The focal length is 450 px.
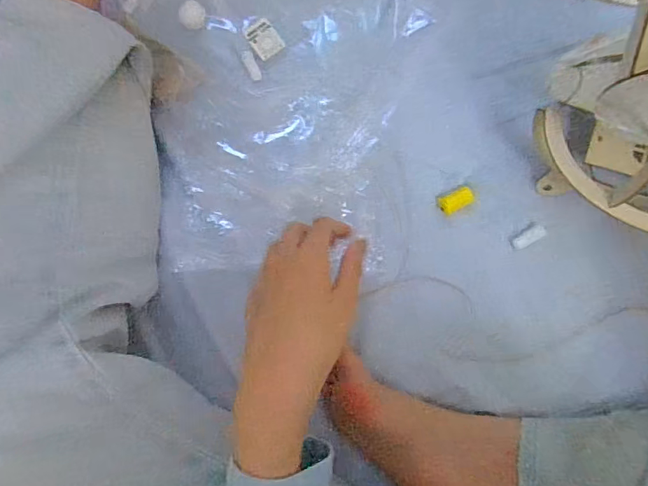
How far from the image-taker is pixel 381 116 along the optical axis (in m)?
0.472

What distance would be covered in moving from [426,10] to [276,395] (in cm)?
41.6

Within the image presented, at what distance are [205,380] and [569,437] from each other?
1.160 feet

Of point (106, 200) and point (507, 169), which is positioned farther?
point (507, 169)

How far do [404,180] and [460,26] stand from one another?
6.92 inches

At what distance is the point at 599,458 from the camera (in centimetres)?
40.2

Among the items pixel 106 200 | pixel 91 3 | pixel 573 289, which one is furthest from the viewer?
pixel 91 3

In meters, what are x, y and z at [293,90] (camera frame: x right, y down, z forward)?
(-0.032, -0.163, 0.477)

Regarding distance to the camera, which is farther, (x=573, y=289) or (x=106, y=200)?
(x=573, y=289)

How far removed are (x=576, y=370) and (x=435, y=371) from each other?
133 millimetres

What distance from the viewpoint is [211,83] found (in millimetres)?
479

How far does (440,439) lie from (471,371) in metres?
0.071

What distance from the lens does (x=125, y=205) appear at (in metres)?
0.419

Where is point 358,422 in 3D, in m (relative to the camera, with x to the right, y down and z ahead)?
(0.032, 0.170, 0.423)

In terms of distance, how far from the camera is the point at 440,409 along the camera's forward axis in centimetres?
43.7

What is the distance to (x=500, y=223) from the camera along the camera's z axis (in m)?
0.455

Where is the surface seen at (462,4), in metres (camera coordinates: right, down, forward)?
(0.147, -0.253, 0.475)

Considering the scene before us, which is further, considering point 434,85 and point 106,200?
point 434,85

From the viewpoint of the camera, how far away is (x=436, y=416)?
0.435m

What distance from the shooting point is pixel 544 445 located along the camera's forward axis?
0.418 m

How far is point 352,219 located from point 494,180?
0.487ft

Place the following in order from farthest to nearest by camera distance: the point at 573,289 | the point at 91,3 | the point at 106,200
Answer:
the point at 91,3
the point at 573,289
the point at 106,200

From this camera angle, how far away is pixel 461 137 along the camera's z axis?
465mm
